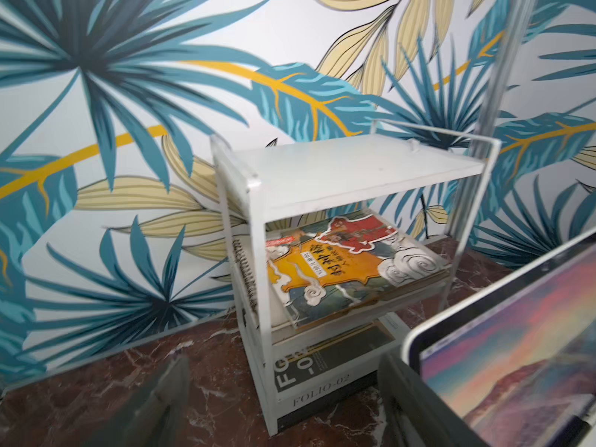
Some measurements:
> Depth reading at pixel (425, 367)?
~5.4 inches
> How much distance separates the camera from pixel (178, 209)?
~17.9 inches
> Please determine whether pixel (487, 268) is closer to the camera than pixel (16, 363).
no
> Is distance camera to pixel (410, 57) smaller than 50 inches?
yes
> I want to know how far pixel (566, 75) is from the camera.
~23.5 inches
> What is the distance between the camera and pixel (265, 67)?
~17.2 inches
